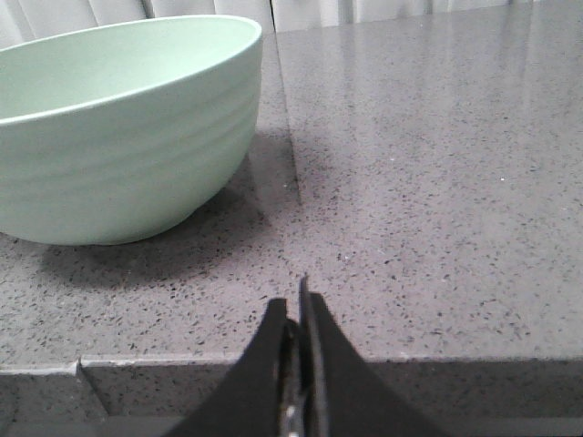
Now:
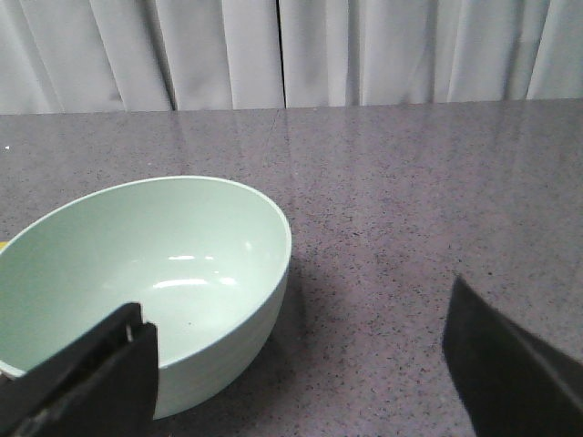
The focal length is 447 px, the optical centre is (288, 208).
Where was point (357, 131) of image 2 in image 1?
[352, 39]
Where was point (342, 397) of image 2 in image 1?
[336, 224]
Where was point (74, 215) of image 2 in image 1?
[19, 59]
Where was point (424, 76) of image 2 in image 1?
out of view
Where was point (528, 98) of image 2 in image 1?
[536, 1]
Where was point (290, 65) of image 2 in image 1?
out of view
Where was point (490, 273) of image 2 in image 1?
[506, 118]
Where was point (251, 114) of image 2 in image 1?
hidden
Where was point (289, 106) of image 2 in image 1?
[279, 31]
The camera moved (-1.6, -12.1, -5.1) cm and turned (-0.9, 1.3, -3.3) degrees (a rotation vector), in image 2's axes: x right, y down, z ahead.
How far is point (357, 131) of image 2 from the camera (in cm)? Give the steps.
Match in image 1: (352, 39)
Lens distortion: small
With the camera's turn undone = (352, 39) rotated by (0.9, -1.3, 3.3) degrees = (352, 35)
Disparity in y = 35 - 131 = -96 px
Pixels from centre = 35 - 208 = -173 px
Depth = (focal length × move down - pixels from centre × move ahead) / disparity = (447 × (-12.1) - (-173) × (-5.1)) / (-96) = (-5408.7 - 882.3) / (-96) = -6291 / (-96) = 65.5 cm
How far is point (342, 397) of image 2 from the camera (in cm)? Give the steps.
Match in image 1: (336, 224)
Lens distortion: small
With the camera's turn undone = (336, 224) rotated by (0.9, -1.3, 3.3) degrees = (325, 219)
Disparity in y = 219 - 397 = -178 px
Pixels from centre = 219 - 208 = 11 px
Depth = (focal length × move down - pixels from centre × move ahead) / disparity = (447 × (-12.1) - 11 × (-5.1)) / (-178) = (-5408.7 - (-56.1)) / (-178) = -5352.6 / (-178) = 30.1 cm
